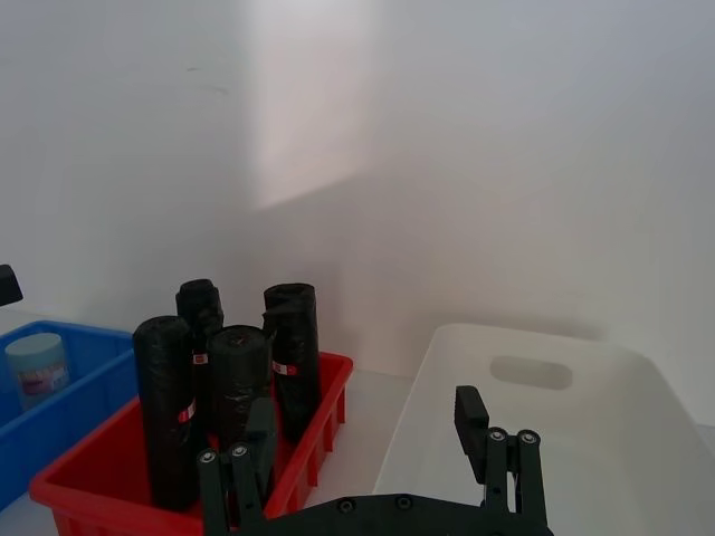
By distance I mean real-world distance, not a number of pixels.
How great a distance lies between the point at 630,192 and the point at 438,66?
0.234 metres

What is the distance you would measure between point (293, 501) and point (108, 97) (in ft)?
1.776

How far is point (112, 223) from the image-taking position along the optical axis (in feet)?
2.061

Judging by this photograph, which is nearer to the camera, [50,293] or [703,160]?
[703,160]

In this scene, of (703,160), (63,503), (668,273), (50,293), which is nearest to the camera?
(63,503)

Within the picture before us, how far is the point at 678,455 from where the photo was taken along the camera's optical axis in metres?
0.322

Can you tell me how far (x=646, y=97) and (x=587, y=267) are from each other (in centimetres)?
17.4

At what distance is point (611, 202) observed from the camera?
448 mm

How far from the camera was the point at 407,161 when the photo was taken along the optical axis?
494 mm

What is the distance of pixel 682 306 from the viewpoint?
18.10 inches

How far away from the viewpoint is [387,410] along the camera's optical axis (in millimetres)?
506

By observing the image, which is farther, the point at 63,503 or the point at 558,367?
the point at 558,367

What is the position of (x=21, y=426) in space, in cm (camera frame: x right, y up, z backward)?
(-28.4, -13.4, -37.1)

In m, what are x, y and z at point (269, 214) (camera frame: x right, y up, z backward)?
(-0.109, 0.068, -0.561)

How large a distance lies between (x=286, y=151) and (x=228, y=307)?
0.772 feet

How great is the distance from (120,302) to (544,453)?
0.608m

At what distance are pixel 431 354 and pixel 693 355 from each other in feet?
0.983

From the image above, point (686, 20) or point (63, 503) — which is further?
point (686, 20)

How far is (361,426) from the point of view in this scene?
1.570 ft

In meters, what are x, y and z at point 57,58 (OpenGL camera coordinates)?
(-0.390, 0.276, -0.571)

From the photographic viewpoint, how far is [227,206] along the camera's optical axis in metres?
0.573

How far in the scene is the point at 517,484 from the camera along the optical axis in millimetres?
127

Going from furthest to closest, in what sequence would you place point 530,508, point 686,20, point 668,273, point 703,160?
1. point 668,273
2. point 703,160
3. point 686,20
4. point 530,508
